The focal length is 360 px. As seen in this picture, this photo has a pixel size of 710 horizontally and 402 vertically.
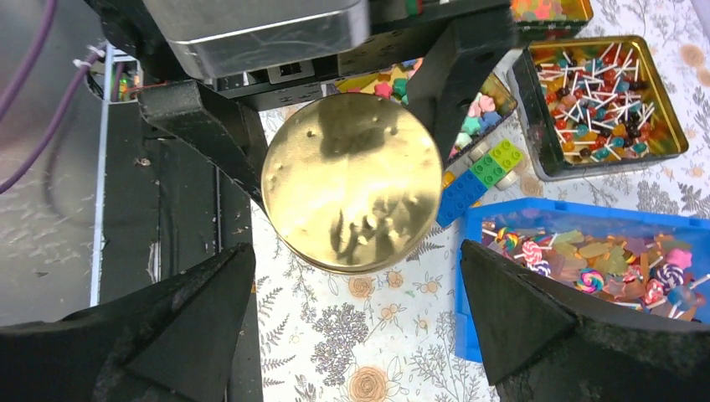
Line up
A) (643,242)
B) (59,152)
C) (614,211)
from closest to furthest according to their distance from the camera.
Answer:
(614,211), (643,242), (59,152)

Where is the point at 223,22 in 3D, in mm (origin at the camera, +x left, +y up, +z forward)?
(25, 34, 67)

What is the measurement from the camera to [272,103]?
0.191 metres

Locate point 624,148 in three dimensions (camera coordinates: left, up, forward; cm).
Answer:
(-35.1, 7.5, 47.3)

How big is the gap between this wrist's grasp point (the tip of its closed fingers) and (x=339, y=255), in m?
0.011

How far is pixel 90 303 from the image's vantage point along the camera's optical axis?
14.71 inches

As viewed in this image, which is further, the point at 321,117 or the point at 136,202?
the point at 136,202

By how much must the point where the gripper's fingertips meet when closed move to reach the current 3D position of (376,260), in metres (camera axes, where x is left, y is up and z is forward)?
(-0.009, -0.005, 0.007)

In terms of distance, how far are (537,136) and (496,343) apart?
1.349ft

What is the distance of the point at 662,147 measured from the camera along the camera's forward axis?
461mm

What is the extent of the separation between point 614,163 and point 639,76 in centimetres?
15.7

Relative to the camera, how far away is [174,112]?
4.76 inches

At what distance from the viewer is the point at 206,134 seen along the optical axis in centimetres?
13.9

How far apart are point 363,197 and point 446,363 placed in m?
0.308

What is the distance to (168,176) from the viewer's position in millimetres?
418

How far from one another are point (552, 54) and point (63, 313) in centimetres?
66.2

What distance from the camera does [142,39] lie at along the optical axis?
1.149 ft

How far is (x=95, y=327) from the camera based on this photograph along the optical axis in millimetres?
64

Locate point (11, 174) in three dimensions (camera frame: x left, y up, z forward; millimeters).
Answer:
(390, 34, 403)

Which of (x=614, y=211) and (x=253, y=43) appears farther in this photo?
(x=614, y=211)

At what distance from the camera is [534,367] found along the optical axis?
0.283 feet

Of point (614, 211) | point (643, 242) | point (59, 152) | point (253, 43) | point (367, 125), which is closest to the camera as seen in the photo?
point (253, 43)

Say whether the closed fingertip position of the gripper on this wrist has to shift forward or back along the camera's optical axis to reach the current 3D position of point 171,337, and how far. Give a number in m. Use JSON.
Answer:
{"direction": "back", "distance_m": 0.064}

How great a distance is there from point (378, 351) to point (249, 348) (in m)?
0.140

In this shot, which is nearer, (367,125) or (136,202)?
(367,125)

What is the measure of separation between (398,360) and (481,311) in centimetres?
29.7

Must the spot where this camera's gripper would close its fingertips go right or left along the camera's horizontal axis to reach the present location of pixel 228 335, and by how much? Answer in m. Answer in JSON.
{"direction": "left", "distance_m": 0.043}
